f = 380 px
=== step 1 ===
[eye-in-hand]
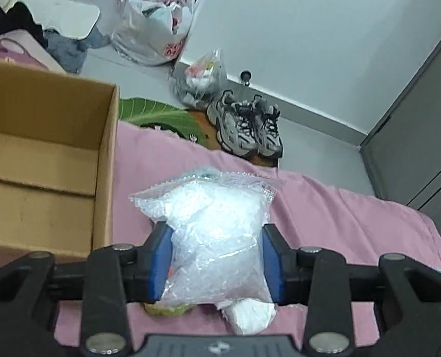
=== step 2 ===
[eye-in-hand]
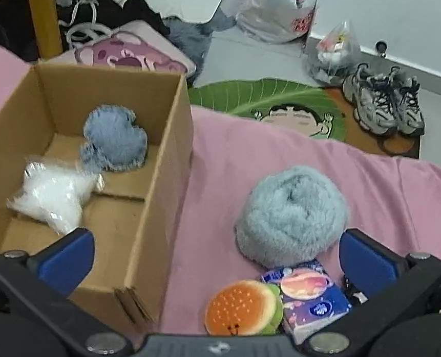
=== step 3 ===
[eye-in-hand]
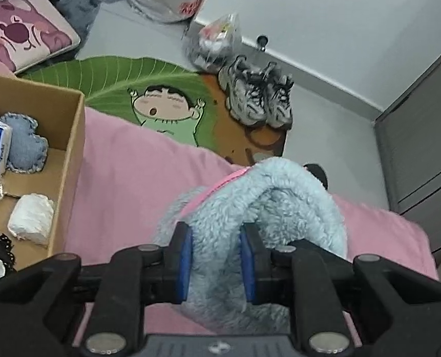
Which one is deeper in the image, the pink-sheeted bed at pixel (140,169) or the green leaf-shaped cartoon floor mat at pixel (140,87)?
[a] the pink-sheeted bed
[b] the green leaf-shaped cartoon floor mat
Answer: b
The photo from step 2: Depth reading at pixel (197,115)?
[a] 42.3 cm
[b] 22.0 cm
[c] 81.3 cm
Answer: a
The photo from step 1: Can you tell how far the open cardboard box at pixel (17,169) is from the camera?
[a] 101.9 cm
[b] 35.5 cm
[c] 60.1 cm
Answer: b
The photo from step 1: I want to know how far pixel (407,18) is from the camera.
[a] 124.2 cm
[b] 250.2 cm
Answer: a
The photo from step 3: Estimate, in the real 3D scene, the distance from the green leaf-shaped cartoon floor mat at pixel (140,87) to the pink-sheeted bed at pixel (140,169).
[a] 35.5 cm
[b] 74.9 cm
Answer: b
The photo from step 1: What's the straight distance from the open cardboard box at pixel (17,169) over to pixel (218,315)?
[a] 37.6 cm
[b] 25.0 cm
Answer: b
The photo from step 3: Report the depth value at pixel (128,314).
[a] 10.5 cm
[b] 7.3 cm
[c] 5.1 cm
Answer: b
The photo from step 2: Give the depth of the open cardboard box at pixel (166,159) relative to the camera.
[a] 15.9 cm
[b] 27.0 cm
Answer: b
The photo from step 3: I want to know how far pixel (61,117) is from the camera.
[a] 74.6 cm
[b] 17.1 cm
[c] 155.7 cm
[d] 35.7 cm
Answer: d
